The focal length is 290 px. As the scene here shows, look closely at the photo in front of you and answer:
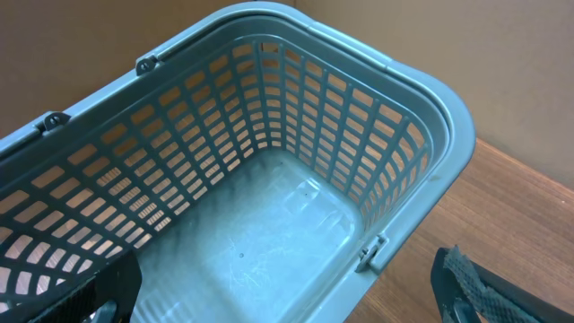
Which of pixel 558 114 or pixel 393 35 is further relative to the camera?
pixel 393 35

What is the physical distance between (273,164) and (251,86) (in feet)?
0.505

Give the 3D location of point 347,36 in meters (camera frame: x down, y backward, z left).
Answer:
(-0.132, -0.303, -0.063)

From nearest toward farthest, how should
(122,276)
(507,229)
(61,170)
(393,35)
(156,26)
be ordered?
(122,276) < (61,170) < (507,229) < (156,26) < (393,35)

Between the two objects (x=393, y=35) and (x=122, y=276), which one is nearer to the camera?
(x=122, y=276)

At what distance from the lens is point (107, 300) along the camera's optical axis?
0.260ft

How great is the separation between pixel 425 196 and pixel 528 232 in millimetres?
398

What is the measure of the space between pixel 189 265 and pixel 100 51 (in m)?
0.379

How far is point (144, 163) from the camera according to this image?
362 mm

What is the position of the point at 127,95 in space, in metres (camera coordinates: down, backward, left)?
(-0.070, -0.303, 0.168)

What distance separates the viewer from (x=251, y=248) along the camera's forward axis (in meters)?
0.447

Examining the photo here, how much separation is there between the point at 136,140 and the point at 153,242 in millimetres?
192

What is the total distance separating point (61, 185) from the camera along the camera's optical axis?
0.307 m

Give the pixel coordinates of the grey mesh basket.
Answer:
(421, 117)

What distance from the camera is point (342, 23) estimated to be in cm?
62.9

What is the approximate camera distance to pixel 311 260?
1.432 ft

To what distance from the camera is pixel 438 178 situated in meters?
0.208

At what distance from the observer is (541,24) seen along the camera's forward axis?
0.393m
